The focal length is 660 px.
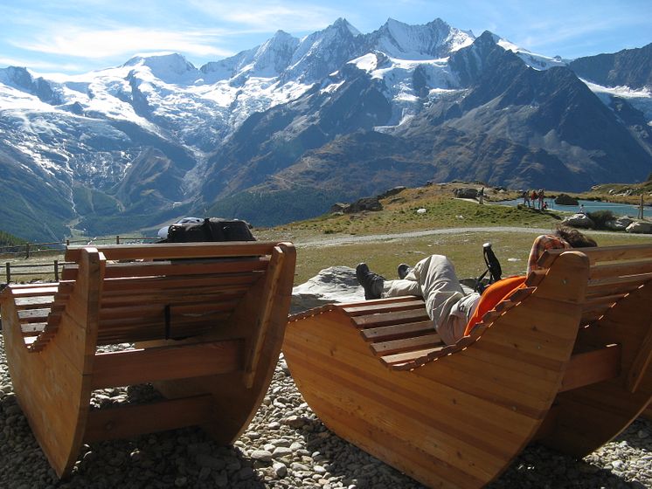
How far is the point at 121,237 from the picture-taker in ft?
147

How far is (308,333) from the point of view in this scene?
7.79 metres

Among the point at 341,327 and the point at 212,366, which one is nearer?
the point at 212,366

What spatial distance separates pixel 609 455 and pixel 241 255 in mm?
4735

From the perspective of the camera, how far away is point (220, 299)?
246 inches

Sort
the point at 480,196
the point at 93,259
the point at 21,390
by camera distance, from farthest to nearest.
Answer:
the point at 480,196 > the point at 21,390 > the point at 93,259

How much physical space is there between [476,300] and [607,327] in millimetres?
1283

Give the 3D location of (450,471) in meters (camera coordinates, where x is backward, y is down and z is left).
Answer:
(-6.03, 2.09, -1.15)

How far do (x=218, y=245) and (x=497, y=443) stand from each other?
2.88 metres

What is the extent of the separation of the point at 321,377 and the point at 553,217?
133 ft

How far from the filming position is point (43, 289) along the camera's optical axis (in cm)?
775

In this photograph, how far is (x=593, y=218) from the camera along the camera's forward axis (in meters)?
40.4

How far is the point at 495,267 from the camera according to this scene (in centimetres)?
867

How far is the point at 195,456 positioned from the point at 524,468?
3402 mm

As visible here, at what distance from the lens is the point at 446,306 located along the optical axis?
7.50 m

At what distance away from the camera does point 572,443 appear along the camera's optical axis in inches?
275

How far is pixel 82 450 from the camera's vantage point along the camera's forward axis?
656 cm

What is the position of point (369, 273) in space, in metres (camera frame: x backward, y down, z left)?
(-10.28, 0.46, -0.68)

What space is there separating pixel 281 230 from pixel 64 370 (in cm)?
5002

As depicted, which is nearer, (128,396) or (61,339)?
(61,339)

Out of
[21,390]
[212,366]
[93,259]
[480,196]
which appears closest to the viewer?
[93,259]

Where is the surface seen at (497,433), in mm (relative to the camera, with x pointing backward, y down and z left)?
(-5508, 1590, -1443)
